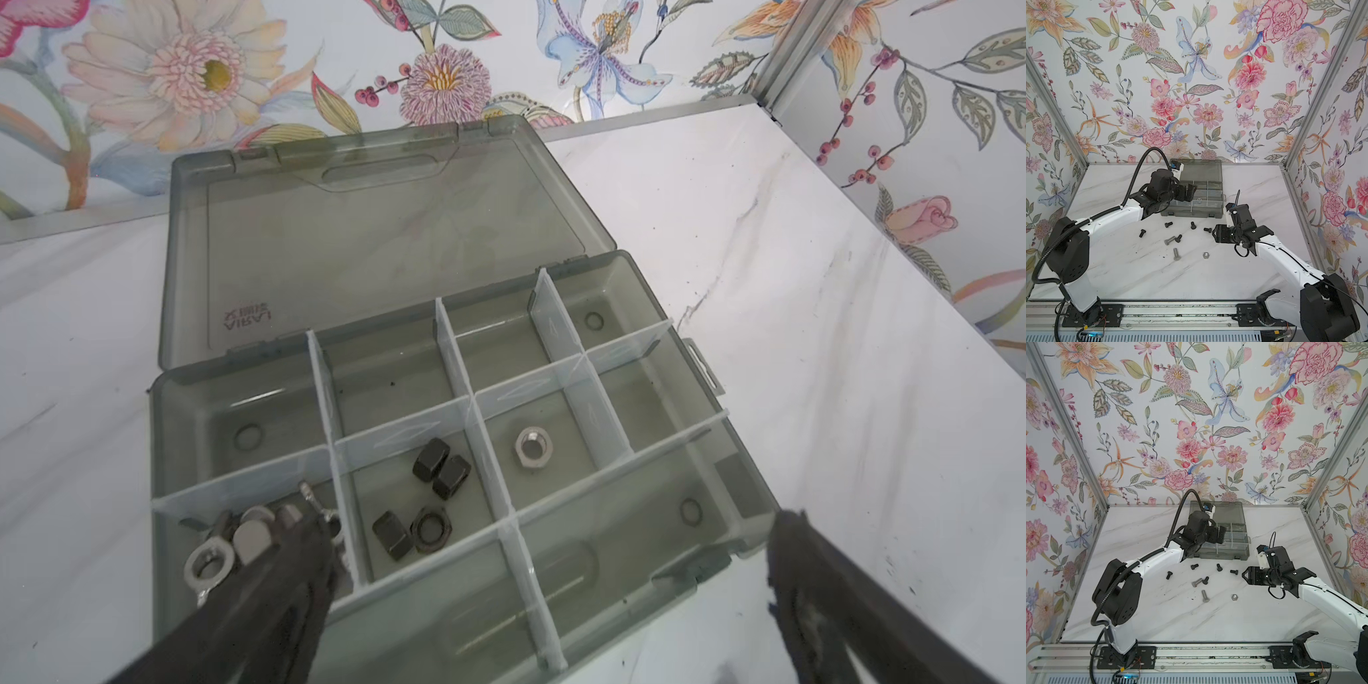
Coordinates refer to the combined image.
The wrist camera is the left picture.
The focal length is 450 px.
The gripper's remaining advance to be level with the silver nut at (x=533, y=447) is 15.5 cm.
